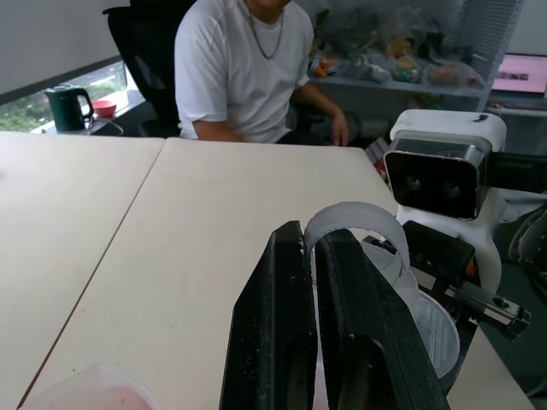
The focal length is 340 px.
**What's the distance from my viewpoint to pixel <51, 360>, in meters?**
0.252

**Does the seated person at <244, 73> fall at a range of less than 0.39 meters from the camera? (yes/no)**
no

